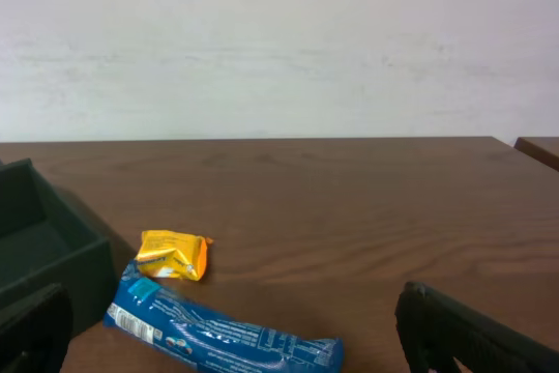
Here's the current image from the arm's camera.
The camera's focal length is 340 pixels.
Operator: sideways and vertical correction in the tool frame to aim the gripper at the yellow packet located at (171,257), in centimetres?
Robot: It's 6 centimetres left and 12 centimetres down in the gripper's frame.
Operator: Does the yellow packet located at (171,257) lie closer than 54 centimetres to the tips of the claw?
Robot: Yes
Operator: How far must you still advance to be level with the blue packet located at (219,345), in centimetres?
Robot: The blue packet located at (219,345): 9 centimetres.
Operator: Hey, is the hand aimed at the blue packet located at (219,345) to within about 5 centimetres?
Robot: No
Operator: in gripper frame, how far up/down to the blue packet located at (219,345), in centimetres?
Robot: The gripper's vertical error to the blue packet located at (219,345), expressed in its own frame, is 12 centimetres down.
